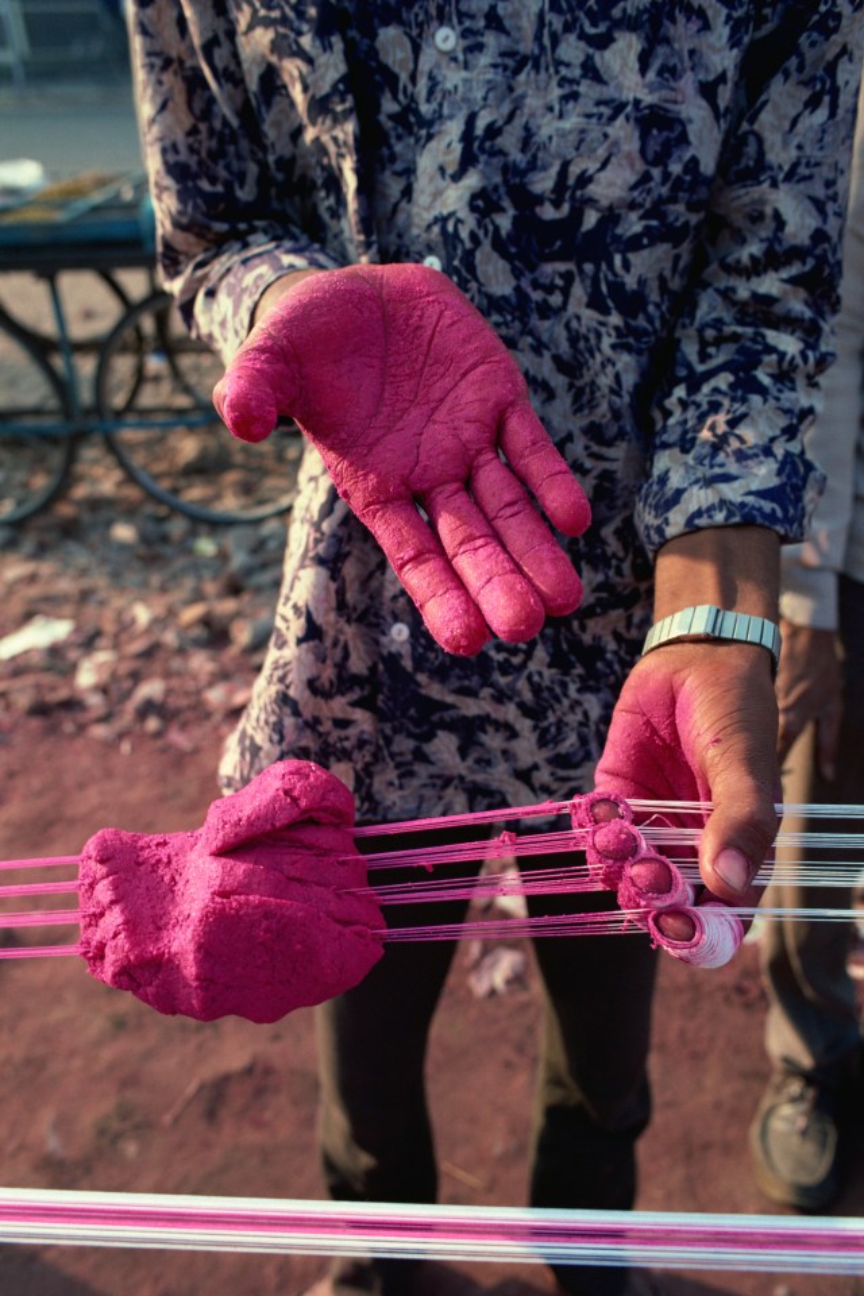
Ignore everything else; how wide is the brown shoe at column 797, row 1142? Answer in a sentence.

Side to side, the width of the brown shoe at column 797, row 1142 is about 3.3 inches.

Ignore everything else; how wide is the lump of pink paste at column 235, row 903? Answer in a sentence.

Side to side, the width of the lump of pink paste at column 235, row 903 is about 6.8 inches.

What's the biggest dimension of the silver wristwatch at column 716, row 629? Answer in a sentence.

In the real world, the longest dimension of the silver wristwatch at column 716, row 629 is about 2.9 inches.

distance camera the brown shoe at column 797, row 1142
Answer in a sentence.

The brown shoe at column 797, row 1142 appears at a camera distance of 60.6 inches.

